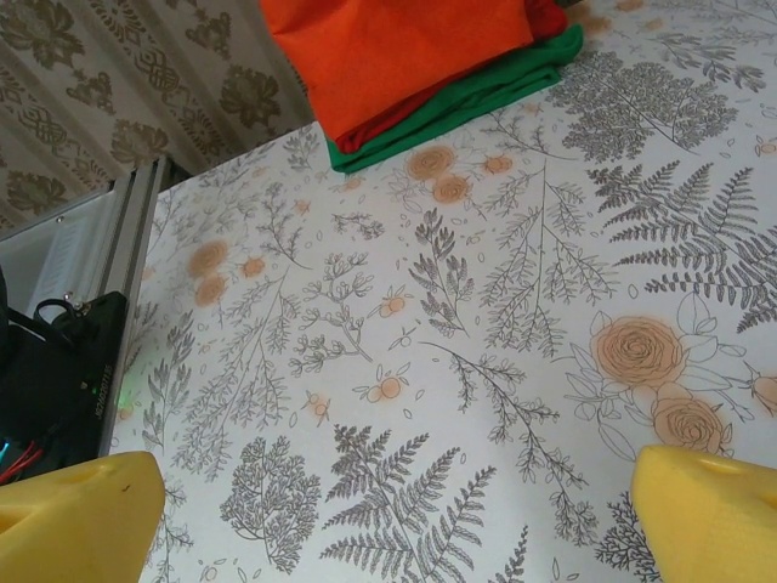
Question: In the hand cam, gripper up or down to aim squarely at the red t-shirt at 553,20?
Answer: up

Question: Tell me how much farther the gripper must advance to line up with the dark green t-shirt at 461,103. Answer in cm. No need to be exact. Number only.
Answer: 35

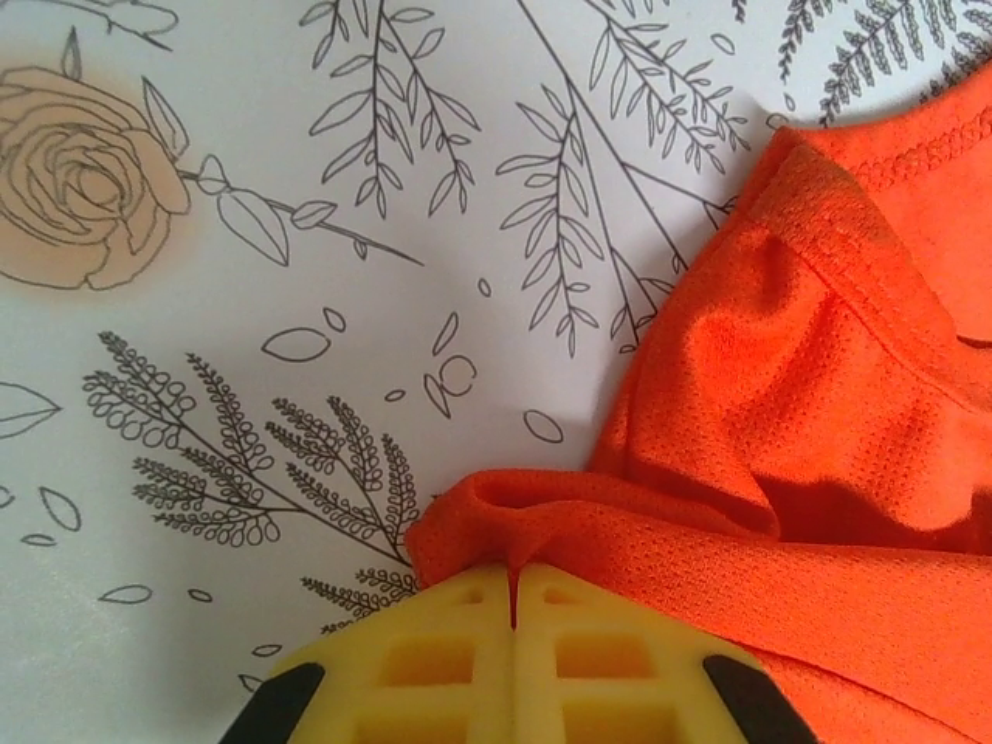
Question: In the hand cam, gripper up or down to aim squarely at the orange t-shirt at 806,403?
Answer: up

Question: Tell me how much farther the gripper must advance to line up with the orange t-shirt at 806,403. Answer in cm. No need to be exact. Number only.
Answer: 2

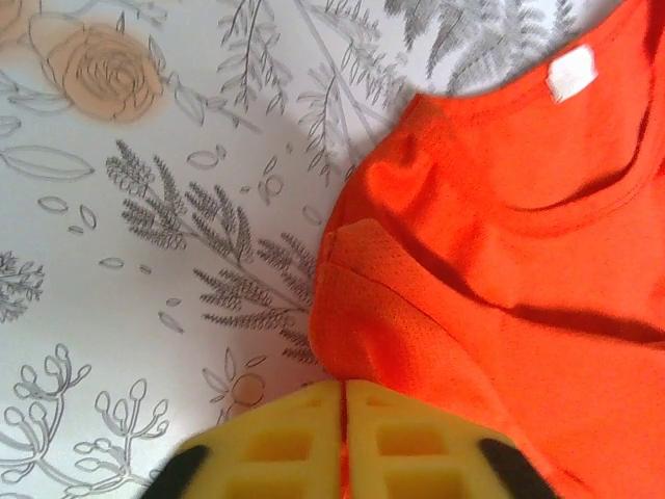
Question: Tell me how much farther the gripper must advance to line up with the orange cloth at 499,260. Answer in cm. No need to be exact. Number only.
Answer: 8

